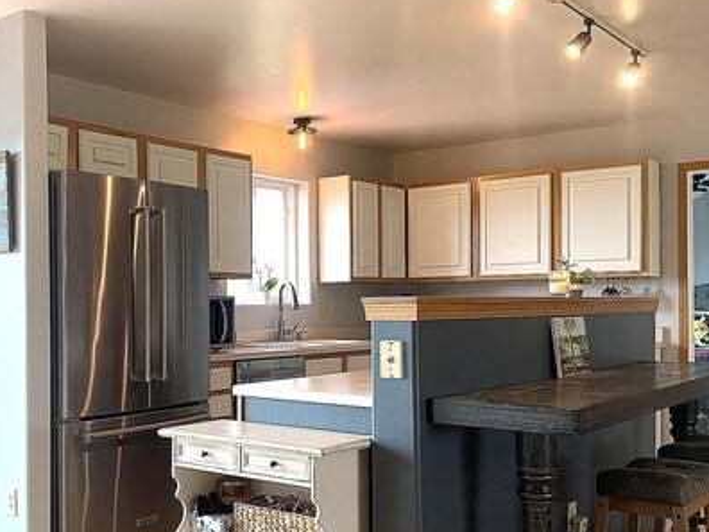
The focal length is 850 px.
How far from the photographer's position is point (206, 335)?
4.40 meters

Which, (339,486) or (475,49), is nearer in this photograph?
(339,486)

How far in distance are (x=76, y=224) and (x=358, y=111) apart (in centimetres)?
250

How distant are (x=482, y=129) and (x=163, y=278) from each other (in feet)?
10.4

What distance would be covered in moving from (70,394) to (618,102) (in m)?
3.91

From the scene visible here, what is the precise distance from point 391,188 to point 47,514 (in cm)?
394

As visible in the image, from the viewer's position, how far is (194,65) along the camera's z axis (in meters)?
4.50

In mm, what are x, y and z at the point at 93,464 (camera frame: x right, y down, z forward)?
(-1188, 905, 3746)

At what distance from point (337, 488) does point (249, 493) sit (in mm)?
606

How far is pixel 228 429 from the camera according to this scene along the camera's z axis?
2.83 m

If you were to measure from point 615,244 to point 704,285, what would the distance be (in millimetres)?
5117

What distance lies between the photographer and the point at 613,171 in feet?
19.8

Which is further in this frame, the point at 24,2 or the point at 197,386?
the point at 197,386

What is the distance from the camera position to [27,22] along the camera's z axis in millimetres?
3626

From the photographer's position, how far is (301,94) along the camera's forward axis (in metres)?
5.17

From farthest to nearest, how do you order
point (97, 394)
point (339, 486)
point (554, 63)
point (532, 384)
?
1. point (554, 63)
2. point (97, 394)
3. point (532, 384)
4. point (339, 486)

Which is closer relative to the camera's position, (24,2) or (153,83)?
(24,2)

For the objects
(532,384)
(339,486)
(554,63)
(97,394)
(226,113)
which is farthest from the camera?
(226,113)

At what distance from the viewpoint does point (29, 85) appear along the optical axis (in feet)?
11.9

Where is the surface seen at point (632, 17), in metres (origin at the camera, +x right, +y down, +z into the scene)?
(1.23, -1.10, 3.98)

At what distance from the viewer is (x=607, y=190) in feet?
19.9

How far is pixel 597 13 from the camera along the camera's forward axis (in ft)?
12.9

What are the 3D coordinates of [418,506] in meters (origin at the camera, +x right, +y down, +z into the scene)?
(0.19, 0.73, 2.55)
